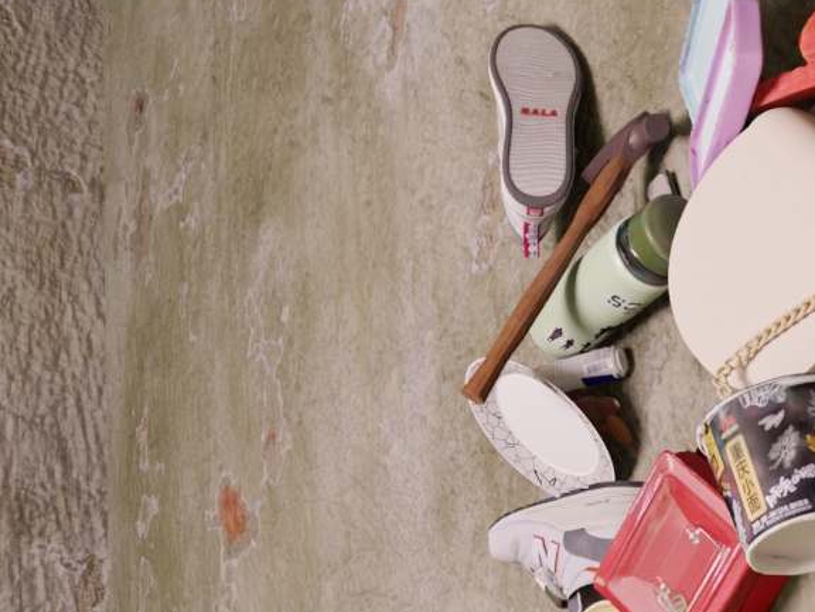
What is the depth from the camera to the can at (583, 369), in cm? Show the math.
Edges: (540, 375), (632, 352)
Actual span across the line of sight ≈ 9.3 cm
Span in pixels = √((632 - 540)² + (375 - 352)²) = 95 px
Focal length ≈ 1300 px
Distance from the camera = focal length × actual span / span in pixels = 1300 × 9.3 / 95 = 127.3 cm
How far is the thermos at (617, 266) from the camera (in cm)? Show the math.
Edges: (530, 330), (683, 210)
Actual span across the line of sight ≈ 18.3 cm
Span in pixels = √((683 - 530)² + (330 - 210)²) = 194 px
Distance from the camera = focal length × actual span / span in pixels = 1300 × 18.3 / 194 = 122.6 cm
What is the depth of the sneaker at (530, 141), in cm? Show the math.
Edges: (516, 25), (538, 257)
Actual span across the line of sight ≈ 24.7 cm
Span in pixels = √((538 - 516)² + (257 - 25)²) = 233 px
Distance from the camera = focal length × actual span / span in pixels = 1300 × 24.7 / 233 = 137.8 cm
